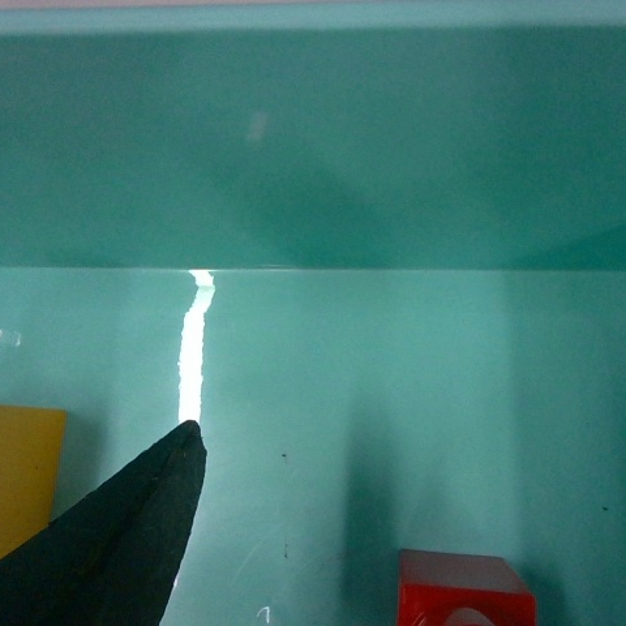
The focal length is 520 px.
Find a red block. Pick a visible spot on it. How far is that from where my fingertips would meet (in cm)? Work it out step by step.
Where the fingertips would meet: at (418, 445), depth ≈ 10.1 cm
Red block: at (466, 588), depth ≈ 11.5 cm
Ahead = object depth − fingertip depth = 11.5 − 10.1 = 1.4 cm
Right of the fingertips ≈ 1.2 cm
Down from the fingertips ≈ 3.5 cm
Straight-line distance = √(ahead² + right² + down²) = √(1.4² + 1.2² + 3.5²) = 4.0 cm
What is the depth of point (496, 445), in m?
0.159
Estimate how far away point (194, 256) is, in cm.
16.4
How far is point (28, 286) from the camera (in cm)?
17.6
